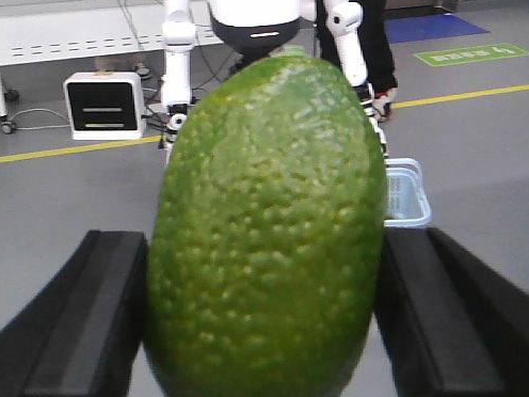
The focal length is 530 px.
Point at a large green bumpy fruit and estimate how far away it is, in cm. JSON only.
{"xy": [266, 244], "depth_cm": 10.0}
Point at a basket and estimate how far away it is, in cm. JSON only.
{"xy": [407, 202], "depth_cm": 183.7}
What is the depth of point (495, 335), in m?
0.08
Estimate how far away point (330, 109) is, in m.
0.11
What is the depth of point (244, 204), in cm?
10.2
